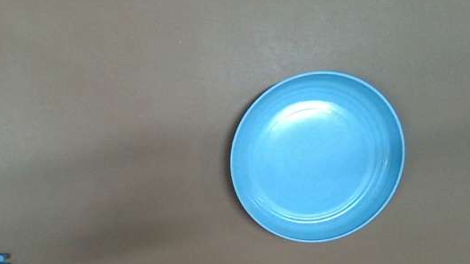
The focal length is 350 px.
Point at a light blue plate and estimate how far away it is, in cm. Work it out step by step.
Location: (318, 157)
Edges: (254, 219), (380, 94)
Apparent span = √((380 - 254)² + (219 - 94)²) = 177 px
Actual span ≈ 19.7 cm
Distance from the camera = focal length · actual span / apparent span = 350 · 19.7 / 177 = 39.0 cm
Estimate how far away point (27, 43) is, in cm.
40.1
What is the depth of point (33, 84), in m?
0.411
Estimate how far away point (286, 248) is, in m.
0.446
